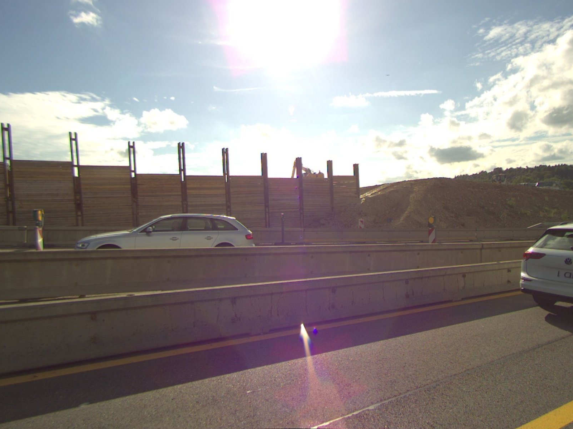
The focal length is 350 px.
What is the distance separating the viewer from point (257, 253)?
24.1ft

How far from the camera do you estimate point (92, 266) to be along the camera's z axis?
6.32 m

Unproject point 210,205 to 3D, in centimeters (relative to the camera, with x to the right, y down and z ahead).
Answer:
(-534, -64, 2511)

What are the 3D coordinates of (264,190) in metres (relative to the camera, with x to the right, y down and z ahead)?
(-1.67, -1.78, 27.31)

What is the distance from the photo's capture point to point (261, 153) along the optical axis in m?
27.1

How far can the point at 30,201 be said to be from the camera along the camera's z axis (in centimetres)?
2013

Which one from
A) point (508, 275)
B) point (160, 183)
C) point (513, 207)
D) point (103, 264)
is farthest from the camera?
point (513, 207)

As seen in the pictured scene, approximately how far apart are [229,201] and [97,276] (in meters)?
19.5

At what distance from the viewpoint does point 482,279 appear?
684cm

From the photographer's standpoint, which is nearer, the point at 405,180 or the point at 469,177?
the point at 405,180

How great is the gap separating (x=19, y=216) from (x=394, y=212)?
2380 centimetres

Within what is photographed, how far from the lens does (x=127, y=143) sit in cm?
2255

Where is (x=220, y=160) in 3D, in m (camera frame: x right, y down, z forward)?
(-4.72, -3.74, 25.62)

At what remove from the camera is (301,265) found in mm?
7771

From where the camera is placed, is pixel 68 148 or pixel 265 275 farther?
pixel 68 148

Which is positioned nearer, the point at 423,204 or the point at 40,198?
the point at 40,198

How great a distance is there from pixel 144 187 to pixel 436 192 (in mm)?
24308

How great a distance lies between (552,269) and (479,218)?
2779 cm

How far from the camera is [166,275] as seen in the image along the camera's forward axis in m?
6.75

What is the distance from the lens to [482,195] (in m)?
34.6

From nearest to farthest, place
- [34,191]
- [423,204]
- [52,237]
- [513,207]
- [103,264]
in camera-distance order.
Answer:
[103,264]
[52,237]
[34,191]
[423,204]
[513,207]

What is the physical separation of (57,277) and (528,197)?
151 feet

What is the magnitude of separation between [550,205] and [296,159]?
105ft
